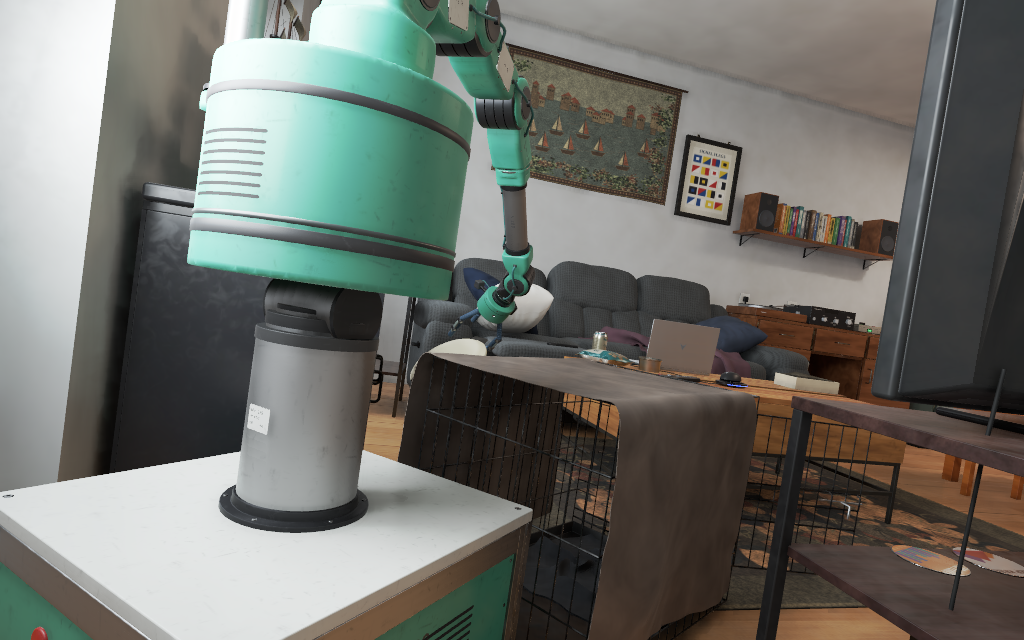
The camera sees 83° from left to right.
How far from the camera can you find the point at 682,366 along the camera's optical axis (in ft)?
8.102

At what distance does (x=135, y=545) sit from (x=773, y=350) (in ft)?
11.013

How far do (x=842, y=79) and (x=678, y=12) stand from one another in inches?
56.18

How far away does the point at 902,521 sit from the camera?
2.297 meters

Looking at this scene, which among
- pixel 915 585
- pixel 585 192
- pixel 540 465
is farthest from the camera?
pixel 585 192

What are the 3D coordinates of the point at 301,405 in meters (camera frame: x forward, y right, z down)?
(0.734, -0.266, 0.108)

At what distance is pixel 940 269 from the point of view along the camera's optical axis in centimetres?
85.3

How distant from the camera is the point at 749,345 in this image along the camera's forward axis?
3.481 m

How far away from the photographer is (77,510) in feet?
2.297

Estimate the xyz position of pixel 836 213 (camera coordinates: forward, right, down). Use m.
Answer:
(4.584, 2.557, -0.839)

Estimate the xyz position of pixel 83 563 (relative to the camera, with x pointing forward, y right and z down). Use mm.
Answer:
(588, -433, 246)

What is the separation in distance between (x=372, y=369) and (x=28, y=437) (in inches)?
26.15

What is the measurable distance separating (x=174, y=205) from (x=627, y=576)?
1.088 meters

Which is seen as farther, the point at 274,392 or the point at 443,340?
the point at 443,340

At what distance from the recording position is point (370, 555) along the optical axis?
0.695m

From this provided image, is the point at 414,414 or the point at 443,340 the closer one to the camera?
the point at 414,414

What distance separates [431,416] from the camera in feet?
4.172

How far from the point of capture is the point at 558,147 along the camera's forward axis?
3.964 metres

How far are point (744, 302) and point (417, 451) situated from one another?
3.746 metres

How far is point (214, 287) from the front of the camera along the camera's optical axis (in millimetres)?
1171

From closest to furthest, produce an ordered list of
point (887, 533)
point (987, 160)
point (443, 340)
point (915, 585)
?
point (987, 160), point (915, 585), point (887, 533), point (443, 340)

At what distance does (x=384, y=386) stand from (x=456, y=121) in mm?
3052

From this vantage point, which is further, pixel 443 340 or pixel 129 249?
pixel 443 340
